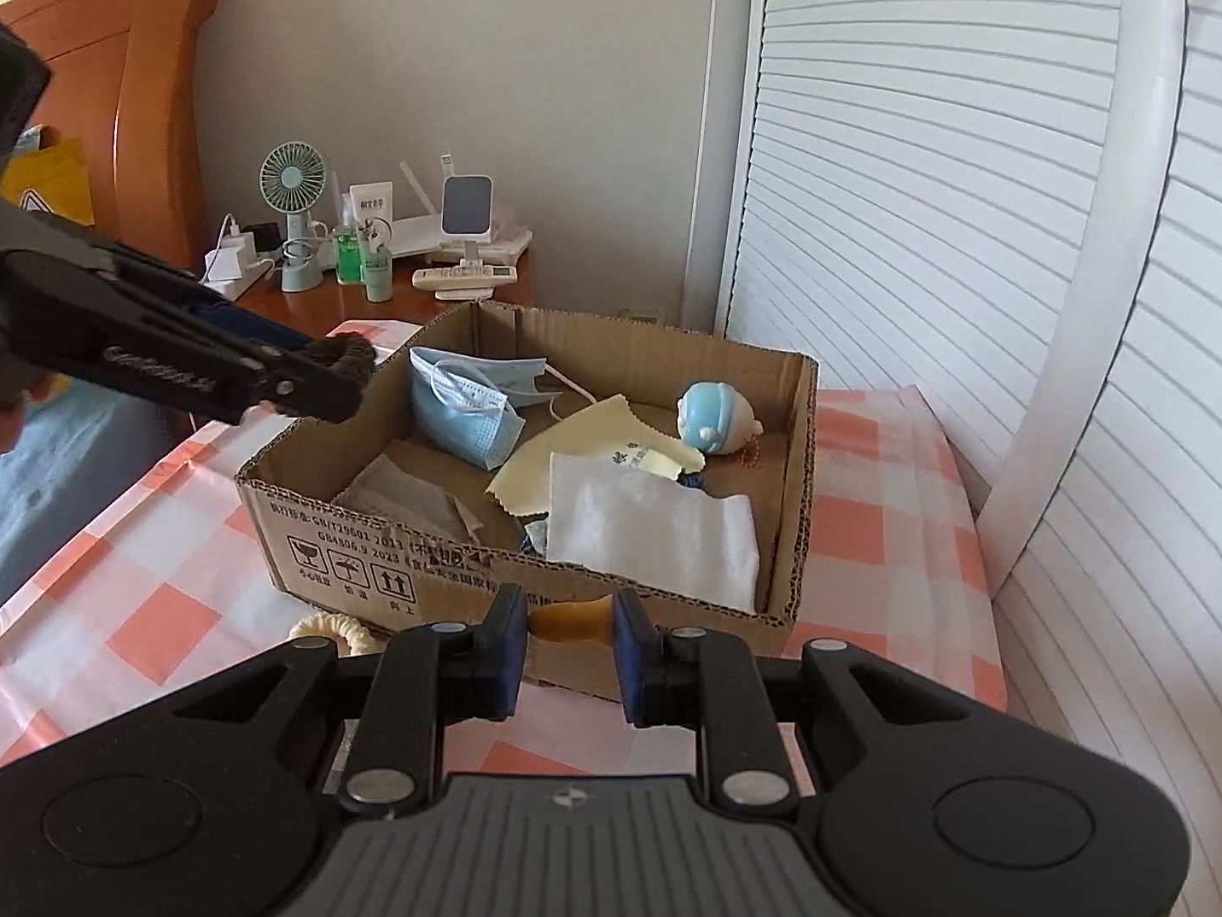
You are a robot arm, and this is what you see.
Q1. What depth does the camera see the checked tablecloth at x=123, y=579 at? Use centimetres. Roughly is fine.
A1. 31 cm

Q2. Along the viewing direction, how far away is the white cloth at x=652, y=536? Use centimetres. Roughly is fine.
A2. 31 cm

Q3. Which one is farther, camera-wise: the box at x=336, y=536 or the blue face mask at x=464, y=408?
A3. the blue face mask

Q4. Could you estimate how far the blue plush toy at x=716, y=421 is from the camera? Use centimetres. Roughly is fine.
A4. 38 cm

